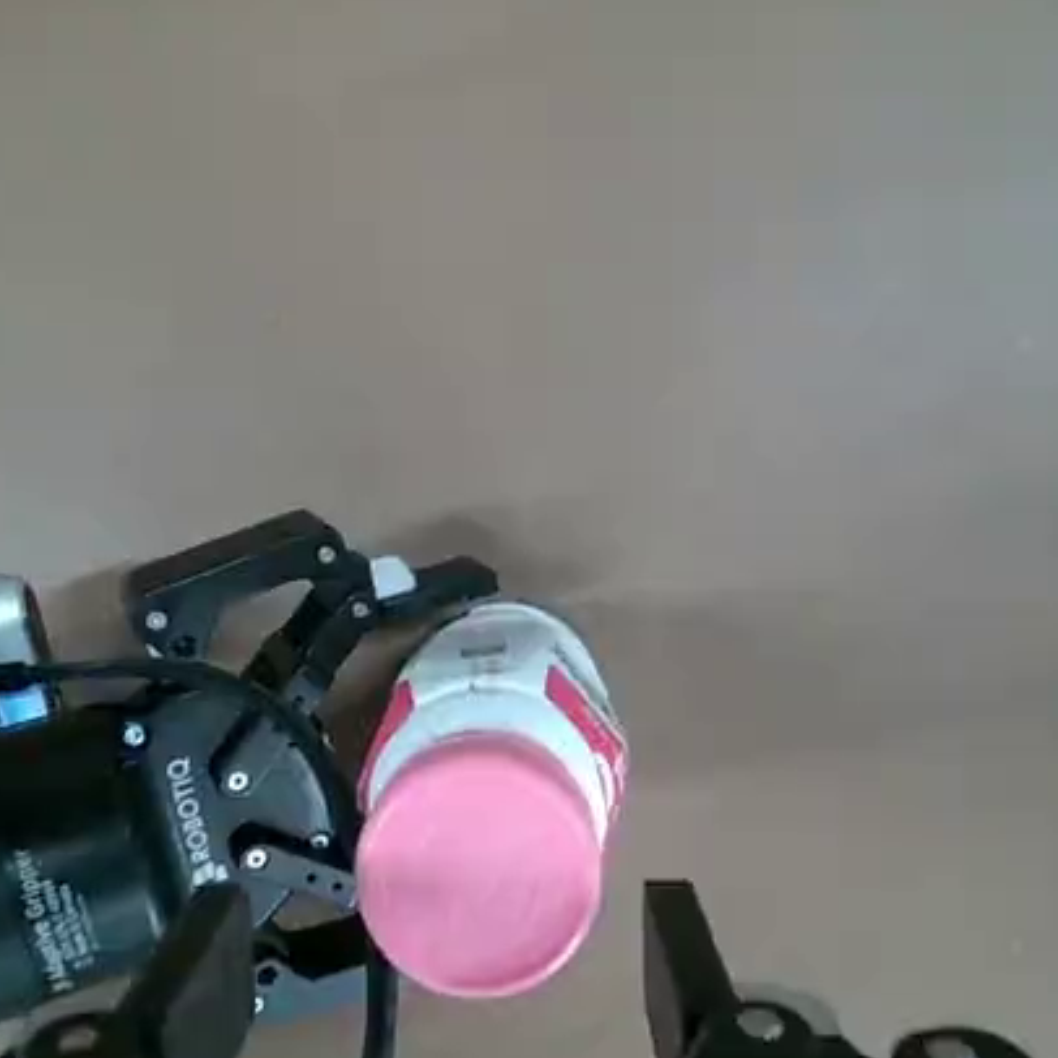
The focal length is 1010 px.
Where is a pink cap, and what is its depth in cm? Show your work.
Pixel: (480, 861)
Edges: (479, 733), (479, 996)
Span in the image = 996 − 733 = 263 px
Actual span ≈ 4.1 cm
Distance = focal length × actual span / span in the image = 1010 × 4.1 / 263 = 15.7 cm
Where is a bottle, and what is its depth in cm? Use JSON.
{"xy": [496, 762], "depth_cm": 16.2}
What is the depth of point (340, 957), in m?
0.284
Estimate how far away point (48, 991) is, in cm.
24.9
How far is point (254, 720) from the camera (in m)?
0.273
